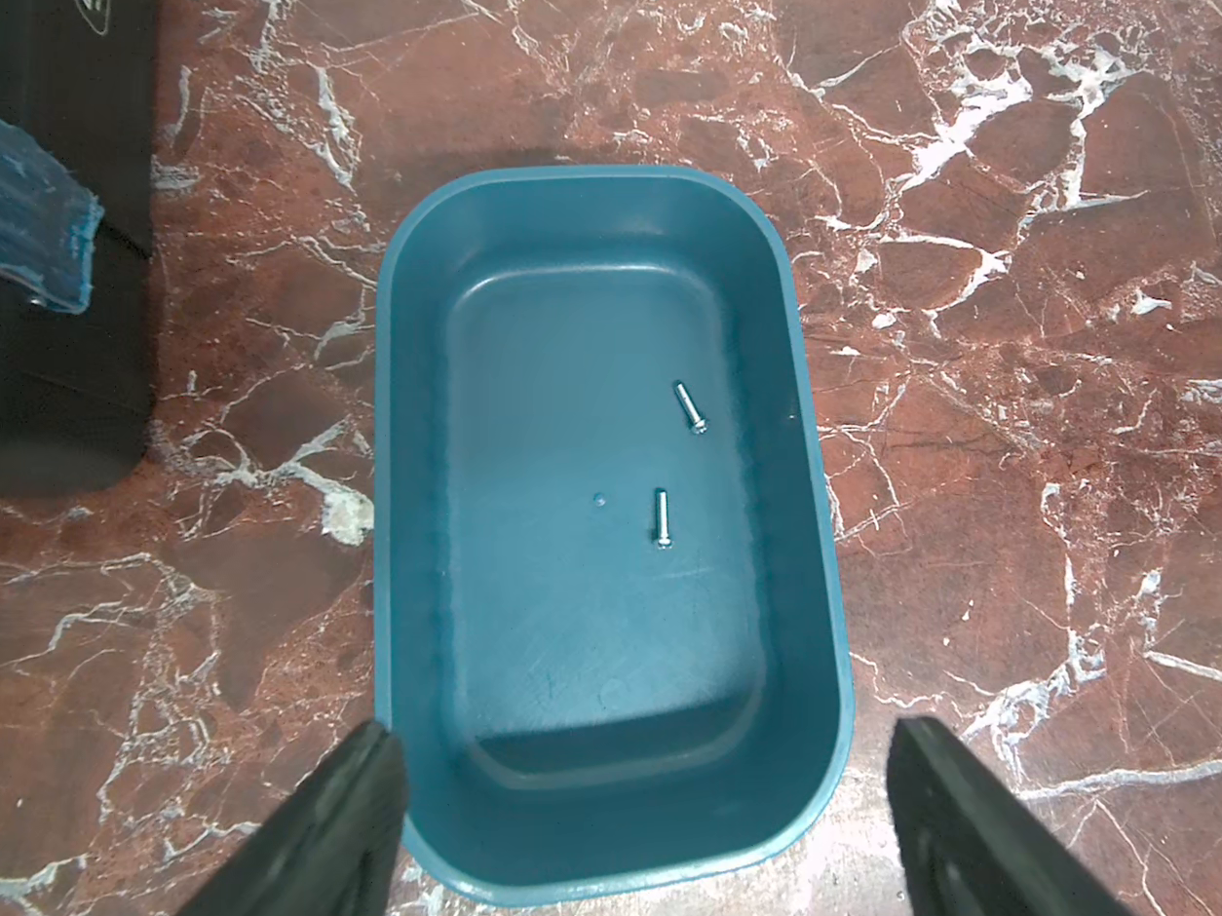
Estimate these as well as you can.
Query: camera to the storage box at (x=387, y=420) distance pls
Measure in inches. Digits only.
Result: 9.3
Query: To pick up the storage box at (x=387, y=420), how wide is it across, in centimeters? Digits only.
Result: 16.7
